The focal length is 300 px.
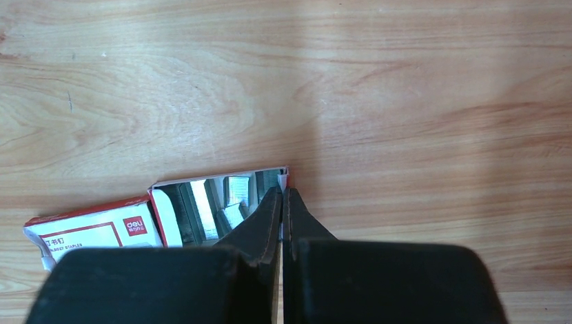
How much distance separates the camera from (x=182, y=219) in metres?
0.15

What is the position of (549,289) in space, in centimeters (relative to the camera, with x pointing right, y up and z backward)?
(15.3, -7.4, -17.3)

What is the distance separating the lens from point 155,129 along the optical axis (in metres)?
0.14

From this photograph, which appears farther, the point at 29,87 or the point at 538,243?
the point at 538,243

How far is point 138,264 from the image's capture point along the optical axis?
32 millimetres

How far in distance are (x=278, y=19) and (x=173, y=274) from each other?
0.12 m

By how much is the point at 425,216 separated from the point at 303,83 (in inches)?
3.77

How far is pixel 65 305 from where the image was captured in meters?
0.03

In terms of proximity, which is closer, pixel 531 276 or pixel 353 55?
pixel 353 55

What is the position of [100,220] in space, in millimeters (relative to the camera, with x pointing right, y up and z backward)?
(-94, -30, -148)

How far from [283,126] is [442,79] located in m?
0.08

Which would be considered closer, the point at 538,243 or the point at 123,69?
the point at 123,69

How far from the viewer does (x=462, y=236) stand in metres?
0.16

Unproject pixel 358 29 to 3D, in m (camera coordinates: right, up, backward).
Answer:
(0.032, 0.058, -0.130)

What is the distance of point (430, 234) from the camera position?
0.16 metres

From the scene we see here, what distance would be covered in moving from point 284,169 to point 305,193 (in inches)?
0.68

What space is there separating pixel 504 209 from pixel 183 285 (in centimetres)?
17.9

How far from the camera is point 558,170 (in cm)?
15.0

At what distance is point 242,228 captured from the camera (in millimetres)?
92

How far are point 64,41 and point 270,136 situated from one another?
10.2 centimetres

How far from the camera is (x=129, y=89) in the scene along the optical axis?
13.7 centimetres
